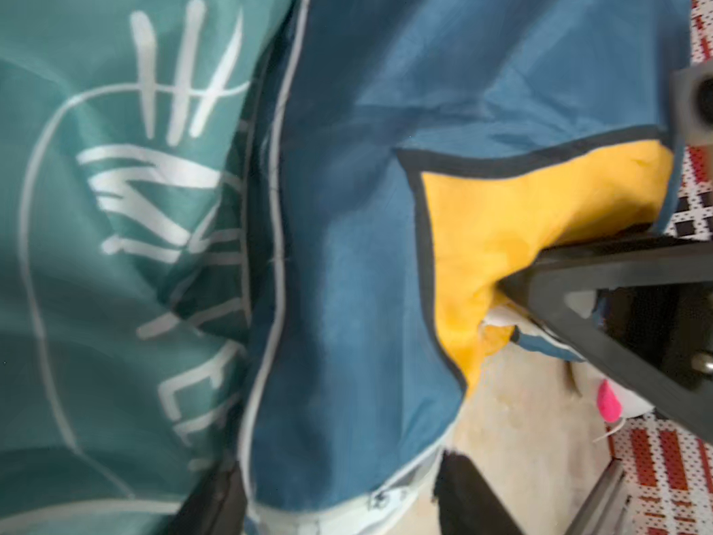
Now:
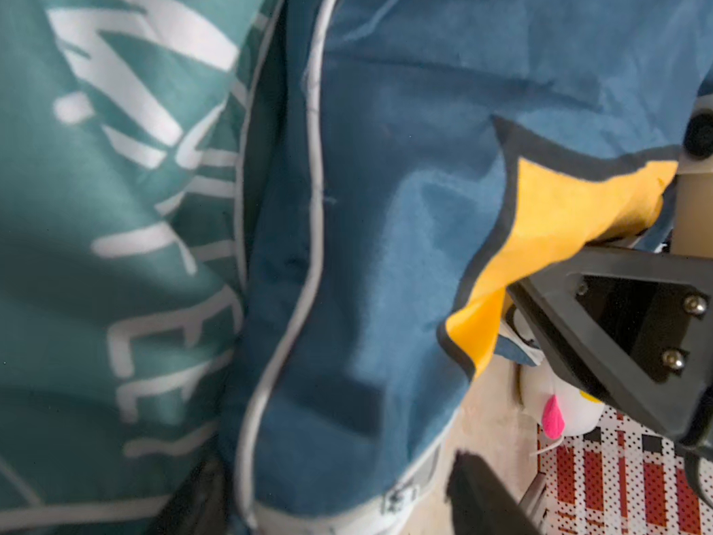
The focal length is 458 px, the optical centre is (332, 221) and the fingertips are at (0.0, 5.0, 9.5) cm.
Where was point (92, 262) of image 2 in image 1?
[138, 343]
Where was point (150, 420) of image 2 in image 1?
[200, 447]
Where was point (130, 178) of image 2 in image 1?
[153, 278]
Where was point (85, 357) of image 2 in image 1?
[149, 409]
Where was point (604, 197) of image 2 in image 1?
[532, 191]
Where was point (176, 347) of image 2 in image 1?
[206, 392]
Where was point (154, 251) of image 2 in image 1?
[172, 329]
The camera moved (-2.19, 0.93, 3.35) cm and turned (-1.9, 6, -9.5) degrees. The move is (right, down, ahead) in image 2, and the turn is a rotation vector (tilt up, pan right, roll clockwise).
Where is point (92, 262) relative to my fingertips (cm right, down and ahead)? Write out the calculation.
In image 1: (138, 343)
Lens distortion: small, but non-square pixels can throw off triangulation
Depth ≈ 7.8 cm
Right of the camera = (x − centre x) × depth / focal length = (92 − 332) × 7.8 / 458 = -4.1 cm
Down from the camera = (y − centre y) × depth / focal length = (262 − 221) × 7.8 / 458 = 0.7 cm
Offset = (right, down, depth) − fingertips = (-4.1, 0.7, 7.8) − (0.0, 5.0, 9.5) = (-4.1, -4.3, -1.7) cm
Would the fingertips close on that exact spot? no
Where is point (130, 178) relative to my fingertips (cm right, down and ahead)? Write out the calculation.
In image 1: (153, 278)
Lens distortion: small, but non-square pixels can throw off triangulation
Depth ≈ 8.1 cm
Right of the camera = (x − centre x) × depth / focal length = (130 − 332) × 8.1 / 458 = -3.6 cm
Down from the camera = (y − centre y) × depth / focal length = (178 − 221) × 8.1 / 458 = -0.8 cm
Offset = (right, down, depth) − fingertips = (-3.6, -0.8, 8.1) − (0.0, 5.0, 9.5) = (-3.6, -5.8, -1.4) cm
Would the fingertips close on that exact spot? no
